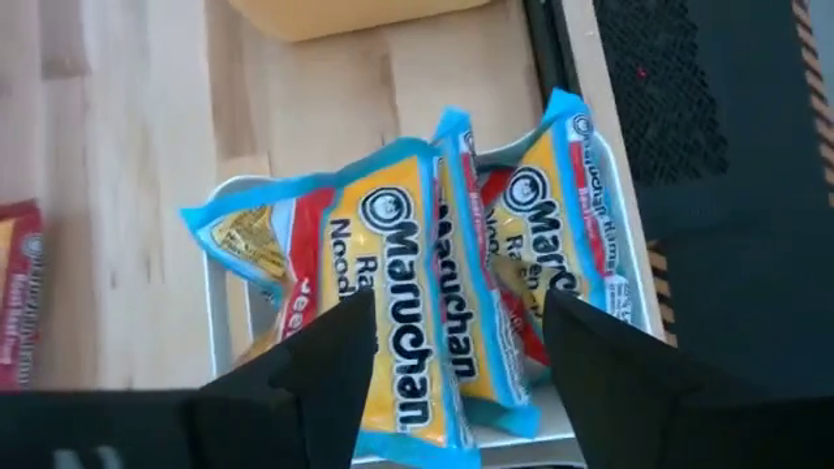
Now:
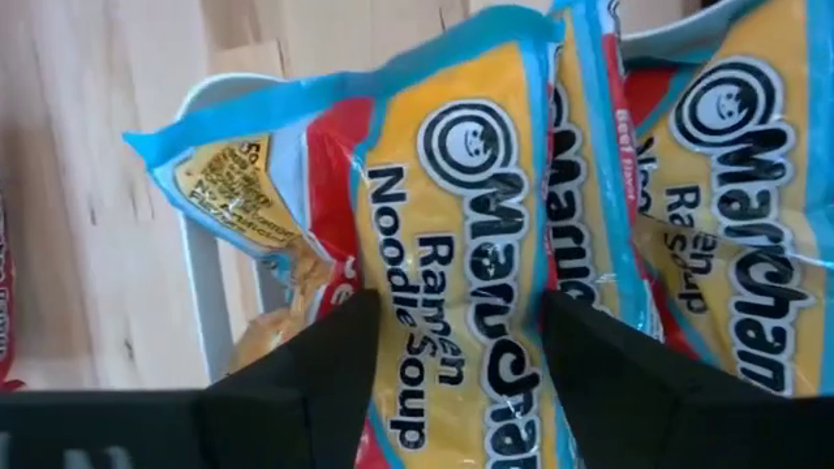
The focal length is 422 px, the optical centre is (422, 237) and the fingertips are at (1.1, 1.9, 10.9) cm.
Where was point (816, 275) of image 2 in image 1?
[584, 281]
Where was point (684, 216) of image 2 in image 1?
[516, 253]
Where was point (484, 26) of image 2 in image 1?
[396, 149]
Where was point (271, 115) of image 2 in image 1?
[272, 196]
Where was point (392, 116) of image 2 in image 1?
[345, 194]
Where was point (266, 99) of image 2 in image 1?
[269, 188]
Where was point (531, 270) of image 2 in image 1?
[424, 276]
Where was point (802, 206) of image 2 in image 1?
[570, 242]
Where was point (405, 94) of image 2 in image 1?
[353, 184]
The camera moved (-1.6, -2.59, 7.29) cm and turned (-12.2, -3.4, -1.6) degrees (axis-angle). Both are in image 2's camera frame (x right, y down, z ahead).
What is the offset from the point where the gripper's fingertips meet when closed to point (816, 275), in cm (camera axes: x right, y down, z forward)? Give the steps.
In image 1: (584, 281)
Lens distortion: small
Corrected for the turn = (584, 281) rotated by (12.2, 3.4, 1.6) degrees = (613, 196)
Parallax in x = 613 − 816 = -203 px
Pixels from centre = 613 − 422 = 191 px
Depth = (focal length × move right − pixels from centre × move ahead) ÷ parallax = (422 × (-1.6) − 191 × 7.29) ÷ (-203) = (-675.2 − 1392.39) ÷ (-203) = -2067.59 ÷ (-203) = 10.2 cm
Right of the camera ≈ 9.7 cm
Down from the camera ≈ 0.9 cm
Offset = (right, down, depth) − fingertips = (9.7, 0.9, 10.2) − (1.1, 1.9, 10.9) = (8.6, -1.0, -0.7) cm
Would the fingertips close on that exact spot? no
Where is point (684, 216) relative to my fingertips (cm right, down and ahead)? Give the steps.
In image 1: (516, 253)
Lens distortion: small
Corrected for the turn = (516, 253) rotated by (12.2, 3.4, 1.6) degrees = (545, 165)
Parallax in x = 545 − 684 = -139 px
Pixels from centre = 545 − 422 = 123 px
Depth = (focal length × move right − pixels from centre × move ahead) ÷ parallax = (422 × (-1.6) − 123 × 7.29) ÷ (-139) = (-675.2 − 896.67) ÷ (-139) = -1571.87 ÷ (-139) = 11.3 cm
Right of the camera = (x − centre x) × depth ÷ focal length = (684 − 422) × 11.3 ÷ 422 = 7.0 cm
Down from the camera = (y − centre y) × depth ÷ focal length = (216 − 237) × 11.3 ÷ 422 = -0.6 cm
Offset = (right, down, depth) − fingertips = (7.0, -0.6, 11.3) − (1.1, 1.9, 10.9) = (5.9, -2.5, 0.4) cm
Would the fingertips close on that exact spot? no
